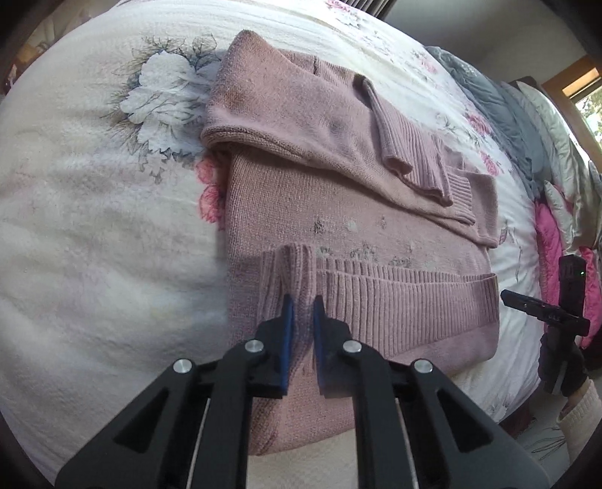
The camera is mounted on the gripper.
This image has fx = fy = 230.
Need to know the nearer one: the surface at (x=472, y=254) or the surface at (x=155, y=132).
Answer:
Should be the surface at (x=155, y=132).
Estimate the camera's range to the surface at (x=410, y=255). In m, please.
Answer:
Somewhere near 0.245 meters.
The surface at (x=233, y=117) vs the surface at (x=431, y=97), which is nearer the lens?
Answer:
Going with the surface at (x=233, y=117).
